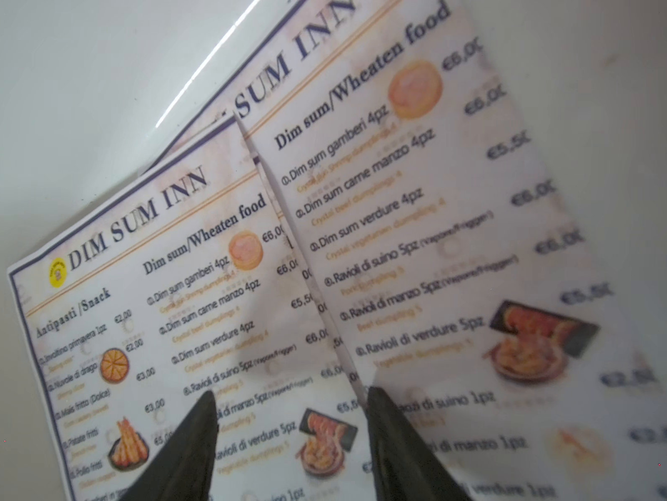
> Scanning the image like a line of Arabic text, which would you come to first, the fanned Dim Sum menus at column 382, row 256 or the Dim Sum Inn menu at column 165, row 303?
The fanned Dim Sum menus
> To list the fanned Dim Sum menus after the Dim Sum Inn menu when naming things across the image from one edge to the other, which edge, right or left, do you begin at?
Left
